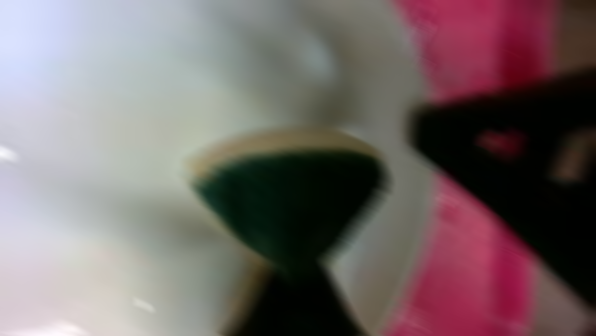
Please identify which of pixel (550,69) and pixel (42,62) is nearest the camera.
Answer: Pixel (42,62)
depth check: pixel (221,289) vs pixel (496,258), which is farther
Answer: Pixel (496,258)
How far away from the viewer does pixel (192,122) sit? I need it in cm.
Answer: About 8.5 cm
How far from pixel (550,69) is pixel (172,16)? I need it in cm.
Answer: About 19.2 cm
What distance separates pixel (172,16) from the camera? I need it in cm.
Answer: About 7.7 cm
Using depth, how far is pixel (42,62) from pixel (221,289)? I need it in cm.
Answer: About 8.2 cm
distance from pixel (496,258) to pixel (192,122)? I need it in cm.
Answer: About 19.8 cm
